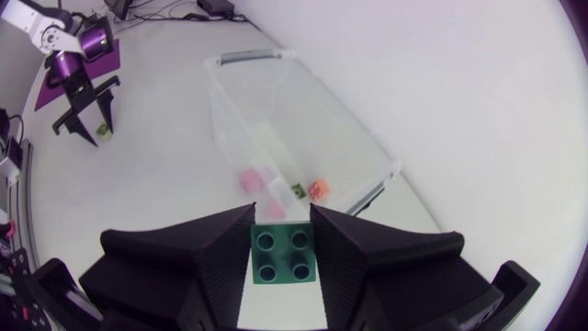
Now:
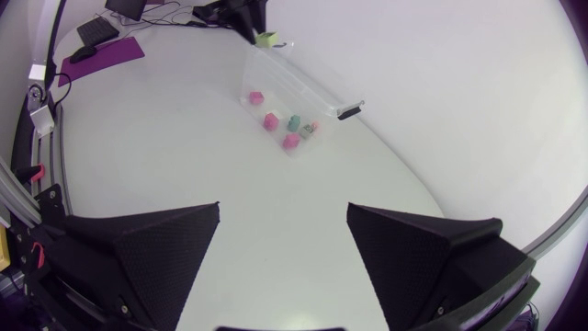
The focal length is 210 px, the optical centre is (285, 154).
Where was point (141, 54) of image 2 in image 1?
[118, 66]
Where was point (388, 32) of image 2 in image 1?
[440, 39]
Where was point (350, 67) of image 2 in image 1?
[384, 83]
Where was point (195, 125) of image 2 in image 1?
[150, 183]
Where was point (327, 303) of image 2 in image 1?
out of view
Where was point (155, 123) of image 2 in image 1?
[108, 177]
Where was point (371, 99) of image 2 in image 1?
[408, 132]
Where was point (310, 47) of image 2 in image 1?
[332, 49]
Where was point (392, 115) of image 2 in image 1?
[432, 158]
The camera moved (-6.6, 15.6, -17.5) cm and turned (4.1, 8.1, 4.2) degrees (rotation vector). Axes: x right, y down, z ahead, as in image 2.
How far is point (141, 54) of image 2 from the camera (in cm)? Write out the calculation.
Same point in image 1: (118, 66)
Lens distortion: too large to triangulate
Depth ≈ 54.6 cm
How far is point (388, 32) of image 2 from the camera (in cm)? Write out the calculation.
Same point in image 1: (440, 39)
Lens distortion: too large to triangulate
Depth ≈ 55.2 cm
